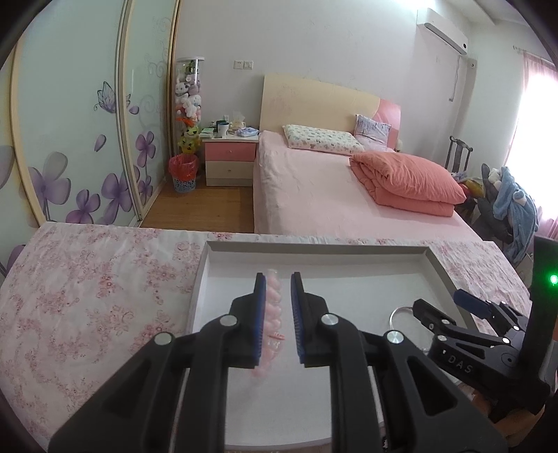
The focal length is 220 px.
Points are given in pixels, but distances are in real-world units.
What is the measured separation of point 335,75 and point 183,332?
2.276 meters

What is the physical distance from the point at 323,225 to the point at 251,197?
40.98 inches

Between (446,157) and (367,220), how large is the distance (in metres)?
2.637

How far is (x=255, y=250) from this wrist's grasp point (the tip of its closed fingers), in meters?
0.124

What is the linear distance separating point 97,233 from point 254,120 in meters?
1.942

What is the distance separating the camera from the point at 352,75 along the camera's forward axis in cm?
166.4

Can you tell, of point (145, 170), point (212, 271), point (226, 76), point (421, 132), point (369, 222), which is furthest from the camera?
point (421, 132)

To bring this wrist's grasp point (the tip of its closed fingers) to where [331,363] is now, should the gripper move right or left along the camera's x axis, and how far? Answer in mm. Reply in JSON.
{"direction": "right", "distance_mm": 19}

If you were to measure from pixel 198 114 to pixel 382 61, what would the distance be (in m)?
1.958

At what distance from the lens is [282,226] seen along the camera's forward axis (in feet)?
2.805

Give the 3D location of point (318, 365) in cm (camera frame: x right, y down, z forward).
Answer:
(1.5, 5.0, 6.5)

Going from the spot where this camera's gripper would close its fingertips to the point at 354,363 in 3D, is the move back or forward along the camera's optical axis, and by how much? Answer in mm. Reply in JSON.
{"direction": "back", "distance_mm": 78}

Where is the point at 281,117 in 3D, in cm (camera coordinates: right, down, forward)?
(3.1, -103.3, 182.3)

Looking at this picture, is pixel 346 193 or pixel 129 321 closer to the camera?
pixel 129 321

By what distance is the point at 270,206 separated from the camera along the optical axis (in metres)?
1.004

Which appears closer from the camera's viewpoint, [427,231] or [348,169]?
[427,231]

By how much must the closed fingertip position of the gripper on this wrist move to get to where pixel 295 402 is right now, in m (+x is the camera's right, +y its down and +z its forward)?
(0.015, 0.117, 0.009)

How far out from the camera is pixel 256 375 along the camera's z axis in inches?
6.18

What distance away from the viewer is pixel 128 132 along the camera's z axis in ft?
3.370

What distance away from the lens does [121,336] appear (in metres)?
0.155

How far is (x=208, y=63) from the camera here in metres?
1.472

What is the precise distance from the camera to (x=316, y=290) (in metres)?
0.243

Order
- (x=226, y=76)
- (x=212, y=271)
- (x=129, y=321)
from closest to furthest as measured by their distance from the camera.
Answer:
(x=129, y=321)
(x=212, y=271)
(x=226, y=76)

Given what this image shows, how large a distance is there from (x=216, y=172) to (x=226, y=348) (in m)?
1.906

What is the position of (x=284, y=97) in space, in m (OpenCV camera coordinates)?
(0.056, -1.204, 1.718)

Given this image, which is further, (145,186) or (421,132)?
(421,132)

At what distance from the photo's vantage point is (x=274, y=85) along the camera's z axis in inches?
64.77
